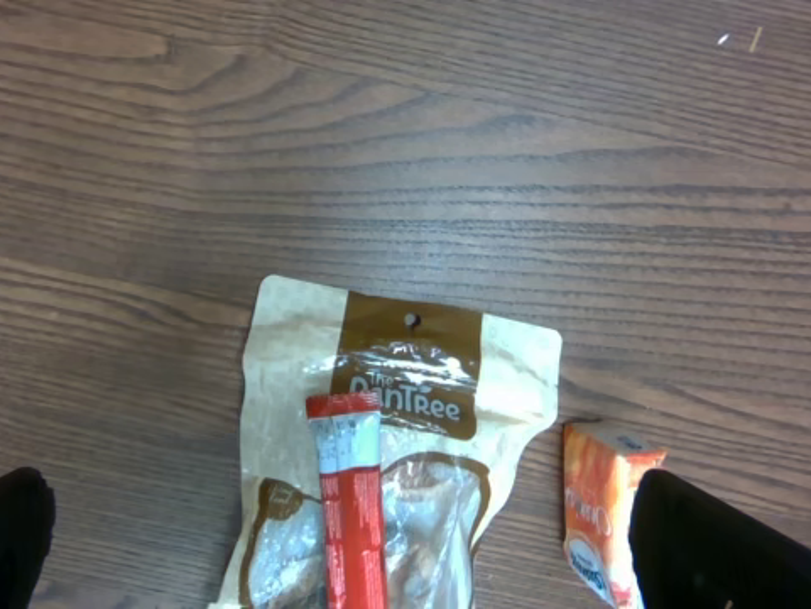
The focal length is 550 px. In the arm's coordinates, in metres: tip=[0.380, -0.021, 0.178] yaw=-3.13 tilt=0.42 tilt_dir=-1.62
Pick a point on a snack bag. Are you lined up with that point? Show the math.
Snack bag: at (612, 455)
Going straight down, the gripper lands at: (324, 365)
Error right in the image ~ 0.127 m
Error up in the image ~ -0.035 m
Image right, in the arm's axes = (cos(yaw), sin(yaw)) = (cos(-3.13), sin(-3.13)) = (-1.000, -0.012)
Image up, in the arm's axes = (-sin(yaw), cos(yaw)) = (0.012, -1.000)
Move = error right * image right + error up * image up = 0.127 * (-1.000, -0.012) + (-0.035) * (0.012, -1.000) = (-0.127, 0.033) m
Goal = tip + move = (0.380, -0.021) + (-0.127, 0.033) = (0.253, 0.012) m
Length of the move = sqrt((-0.127)**2 + 0.033**2) = 0.131 m
Lined up (within 0.02 m)? 0.131 >= 0.02, so no
